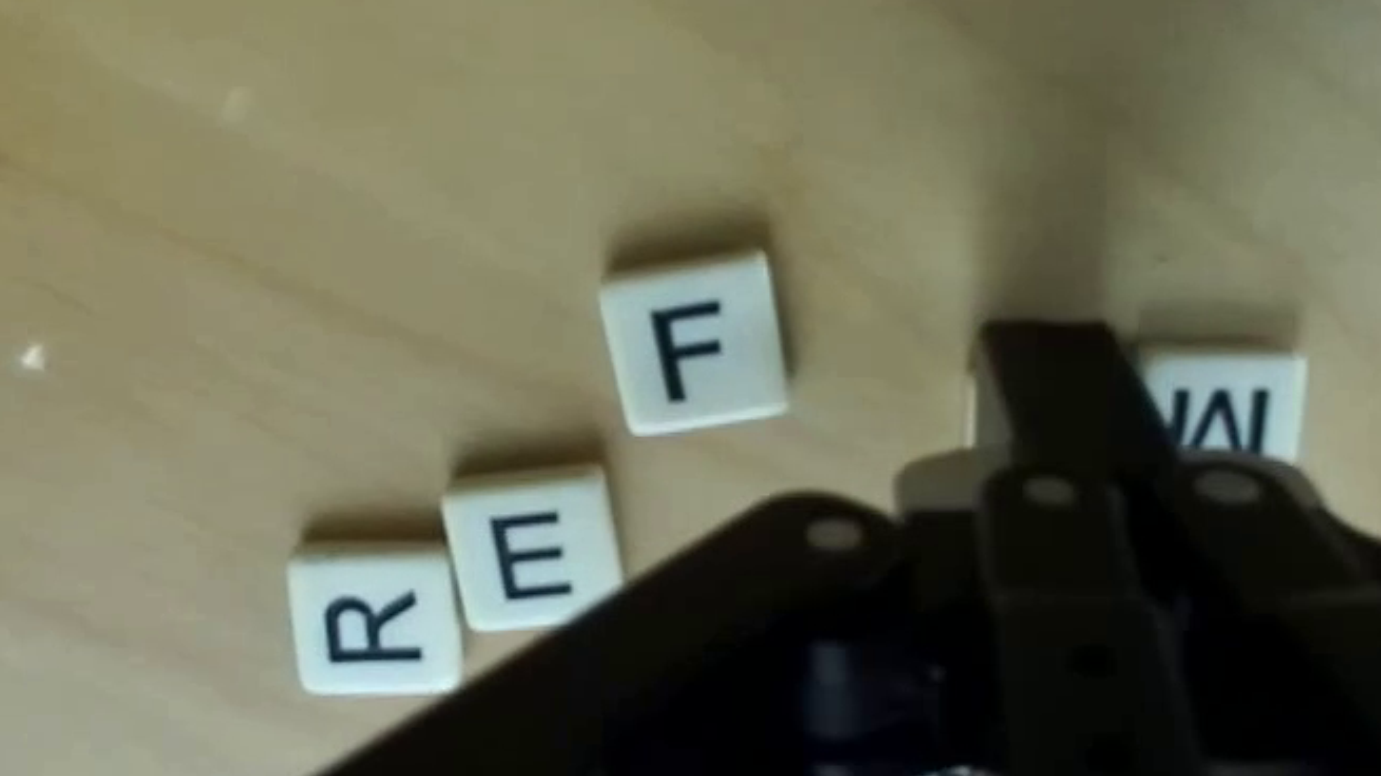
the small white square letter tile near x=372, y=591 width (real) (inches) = 0.8
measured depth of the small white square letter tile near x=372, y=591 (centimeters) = 18.2
